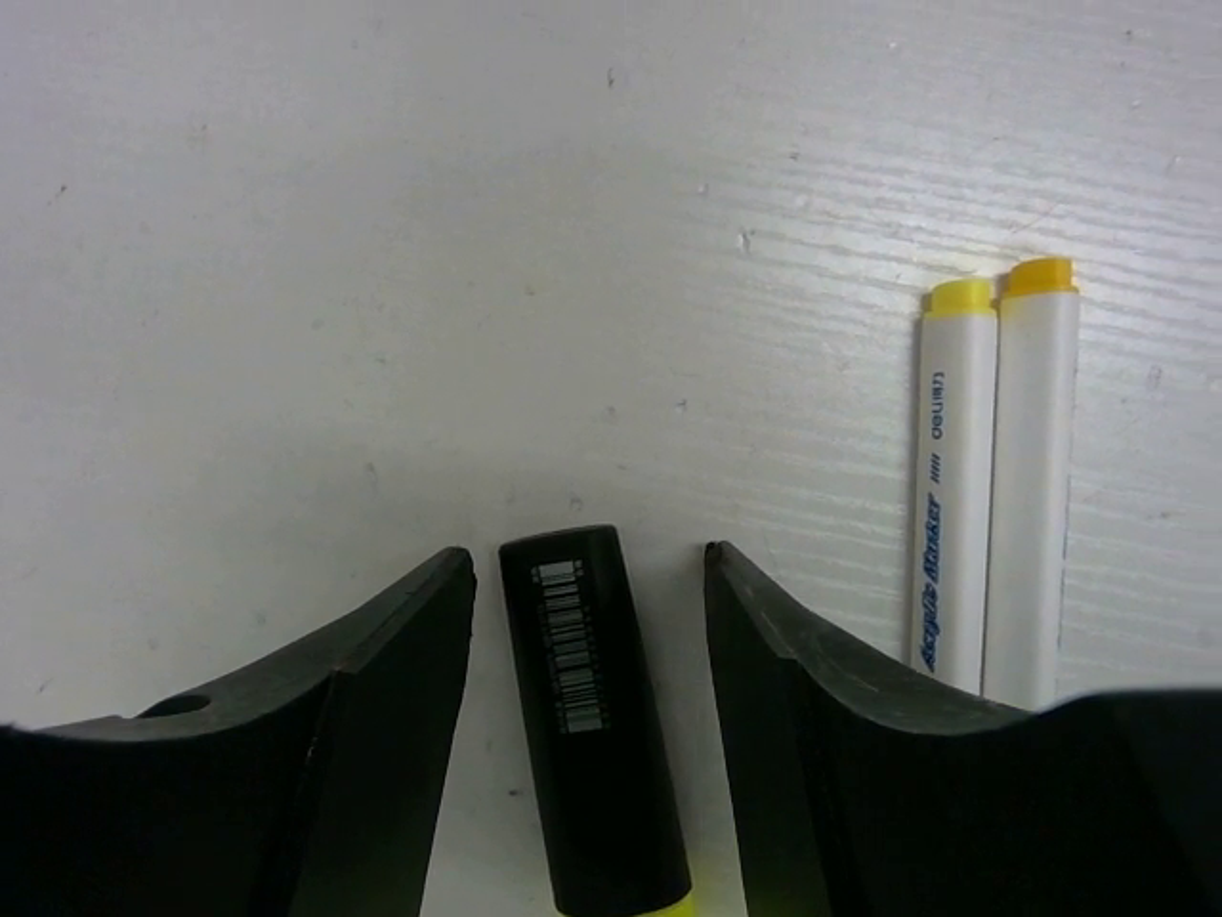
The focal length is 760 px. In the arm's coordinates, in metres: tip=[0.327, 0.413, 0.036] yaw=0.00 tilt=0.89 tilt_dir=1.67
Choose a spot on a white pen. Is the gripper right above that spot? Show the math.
White pen: pixel (961, 319)
Spot straight below the gripper: (588, 561)
Offset right in the picture ~ 0.071 m
Offset up in the picture ~ 0.044 m
Picture right, in the arm's axes = (cos(yaw), sin(yaw)) = (cos(0.00), sin(0.00)) = (1.000, 0.000)
Picture up, in the arm's axes = (-sin(yaw), cos(yaw)) = (0.000, 1.000)
Move = offset right * picture right + offset up * picture up = 0.071 * (1.000, 0.000) + 0.044 * (0.000, 1.000) = (0.071, 0.044) m
Target = tip + move = (0.327, 0.413) + (0.071, 0.044) = (0.398, 0.457) m
Length of the move = sqrt(0.071**2 + 0.044**2) = 0.084 m
Lined up (within 0.02 m)? 0.084 >= 0.02, so no
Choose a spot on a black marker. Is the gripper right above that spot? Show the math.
Black marker: pixel (613, 839)
Spot straight below the gripper: (588, 561)
Offset right in the picture ~ 0.005 m
Offset up in the picture ~ -0.053 m
Picture right, in the arm's axes = (cos(yaw), sin(yaw)) = (cos(0.00), sin(0.00)) = (1.000, 0.000)
Picture up, in the arm's axes = (-sin(yaw), cos(yaw)) = (0.000, 1.000)
Move = offset right * picture right + offset up * picture up = 0.005 * (1.000, 0.000) + (-0.053) * (0.000, 1.000) = (0.005, -0.053) m
Target = tip + move = (0.327, 0.413) + (0.005, -0.053) = (0.332, 0.360) m
Length of the move = sqrt(0.005**2 + (-0.053)**2) = 0.053 m
Lined up (within 0.02 m)? 0.053 >= 0.02, so no
